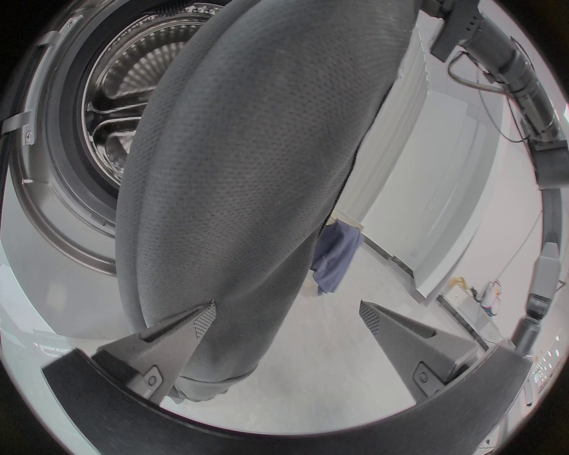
Is the spot at (x=379, y=257) nearer than 10 feet to the camera or not?
Answer:
yes
Work out how much farther the spot at (x=414, y=177) lies from the camera than the spot at (x=346, y=340) does. Answer in feet. Tell me briefly.
Answer:
About 3.9 feet.
Quick one: depth of the spot at (x=375, y=295), in feet? Tell me briefly.
Answer:
The camera is 3.1 feet from the spot at (x=375, y=295).
Work out how far the spot at (x=312, y=367) is from the camera's viewpoint. Answer in feet. Tell me briefly.
Answer:
The depth is 1.2 feet.
what is distance of the spot at (x=383, y=166) to the camera
Answer in feet. Tell me briefly.
Answer:
5.5 feet or so.
Is the camera more than 10 feet away from the spot at (x=414, y=163)?
Answer:
no
